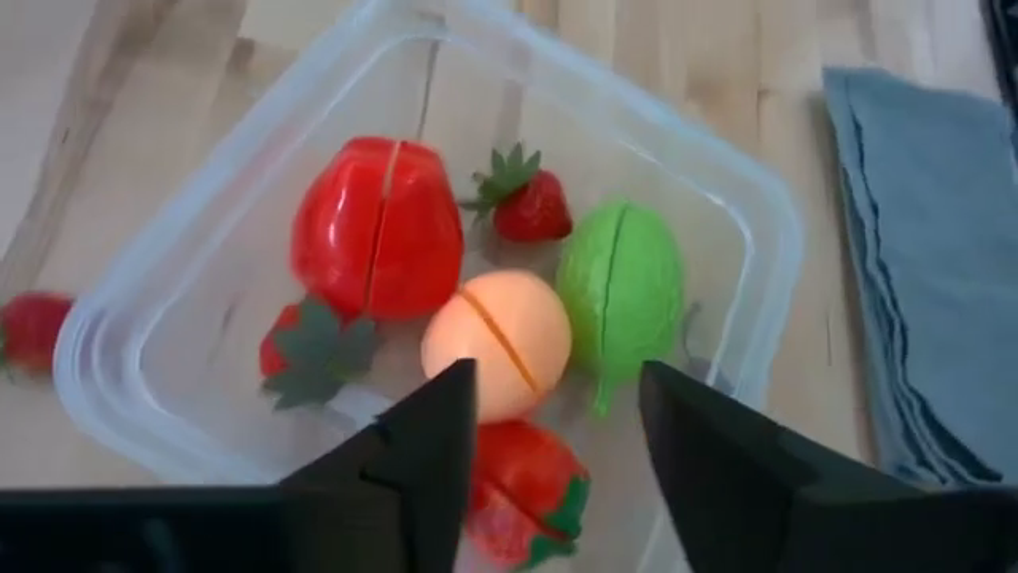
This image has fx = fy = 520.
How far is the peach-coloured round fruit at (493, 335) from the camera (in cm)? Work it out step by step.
True size ≈ 4.2 cm
Endpoints: (453, 298), (551, 389)
Size in pixels = √((551 - 453)² + (389 - 298)²) = 134 px
Distance from the camera = focal length × true size / size in pixels = 520 × 4.2 / 134 = 16.3 cm
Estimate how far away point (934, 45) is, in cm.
34.0
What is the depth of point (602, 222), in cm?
19.6
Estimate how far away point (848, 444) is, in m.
0.23
